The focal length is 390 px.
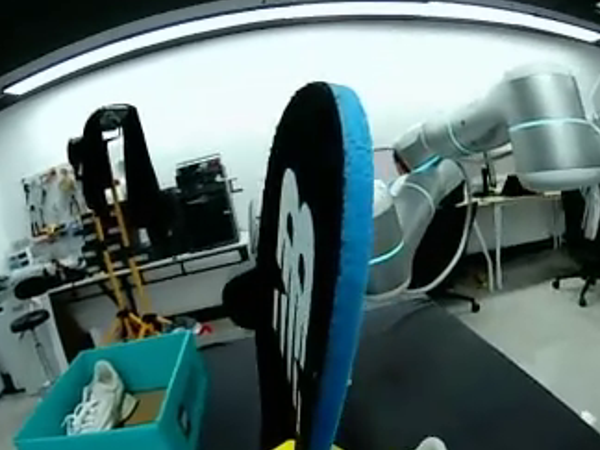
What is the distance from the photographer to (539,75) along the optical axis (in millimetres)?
423

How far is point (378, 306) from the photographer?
1138mm

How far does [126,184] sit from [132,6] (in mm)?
1555

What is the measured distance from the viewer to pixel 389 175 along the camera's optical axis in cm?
323.0

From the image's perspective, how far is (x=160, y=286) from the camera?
327.2 cm

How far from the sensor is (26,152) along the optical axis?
297.4cm

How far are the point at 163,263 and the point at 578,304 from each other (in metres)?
3.17

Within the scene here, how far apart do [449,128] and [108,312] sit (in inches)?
131.31

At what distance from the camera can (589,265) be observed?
2411 mm

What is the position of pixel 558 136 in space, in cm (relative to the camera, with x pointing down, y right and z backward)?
(-13.1, 33.2, -42.4)

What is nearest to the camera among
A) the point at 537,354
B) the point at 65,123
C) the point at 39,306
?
the point at 537,354

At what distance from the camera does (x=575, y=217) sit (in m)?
2.37

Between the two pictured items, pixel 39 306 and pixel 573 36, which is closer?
pixel 39 306

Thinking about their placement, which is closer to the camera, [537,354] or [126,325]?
[537,354]

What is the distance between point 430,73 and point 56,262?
365.5 centimetres

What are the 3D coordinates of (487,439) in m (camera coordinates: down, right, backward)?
(0.327, 0.299, -0.495)

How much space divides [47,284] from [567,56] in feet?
18.29

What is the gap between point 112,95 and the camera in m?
3.04

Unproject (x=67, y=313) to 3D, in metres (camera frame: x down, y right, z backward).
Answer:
(0.740, -2.182, -3.129)

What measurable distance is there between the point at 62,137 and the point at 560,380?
410.6 centimetres

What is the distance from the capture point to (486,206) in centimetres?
323.0

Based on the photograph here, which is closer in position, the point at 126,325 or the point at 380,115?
the point at 126,325

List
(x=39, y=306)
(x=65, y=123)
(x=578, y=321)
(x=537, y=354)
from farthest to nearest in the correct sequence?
(x=65, y=123)
(x=39, y=306)
(x=578, y=321)
(x=537, y=354)
